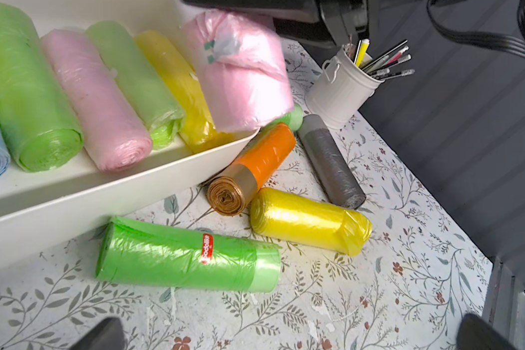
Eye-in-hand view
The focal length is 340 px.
[request] Which lateral side of the green roll seen at (39, 125), as seen in the photo, are the fingertips on?
[reply] Right
[request] fingertips short of the green roll seen at (39, 125) after moving the gripper 3.2 inches forward? (yes/no)
[reply] Yes
[request] From the camera's view, to reach the green roll seen at (39, 125), which way must the yellow roll seen at (292, 218) travel horizontally?
[reply] Left
